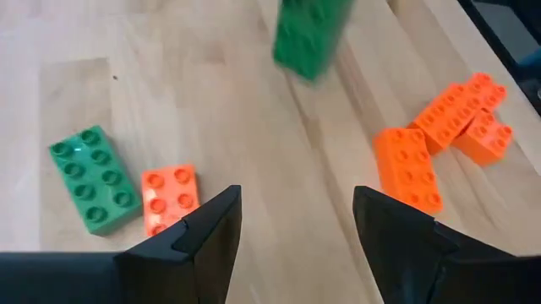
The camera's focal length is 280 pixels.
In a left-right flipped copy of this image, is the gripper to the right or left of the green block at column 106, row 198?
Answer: left
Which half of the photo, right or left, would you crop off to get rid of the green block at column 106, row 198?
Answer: left
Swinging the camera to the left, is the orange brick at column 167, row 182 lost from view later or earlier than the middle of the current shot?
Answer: later
